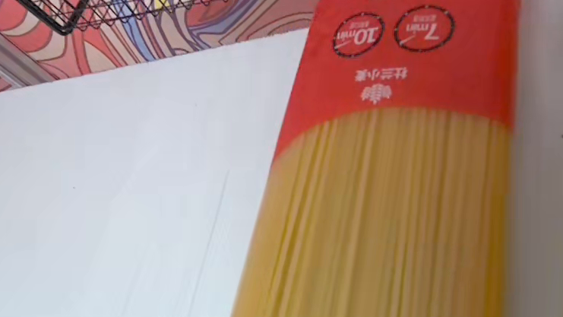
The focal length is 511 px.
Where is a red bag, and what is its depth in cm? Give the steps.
Location: (396, 188)
Edges: (259, 217), (503, 279)
Apparent span = √((503 - 259)² + (279 - 217)²) = 252 px
Actual span ≈ 7.7 cm
Depth = focal length × actual span / apparent span = 511 × 7.7 / 252 = 15.6 cm
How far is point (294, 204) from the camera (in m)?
0.171
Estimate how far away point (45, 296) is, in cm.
24.8
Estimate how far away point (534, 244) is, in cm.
15.3
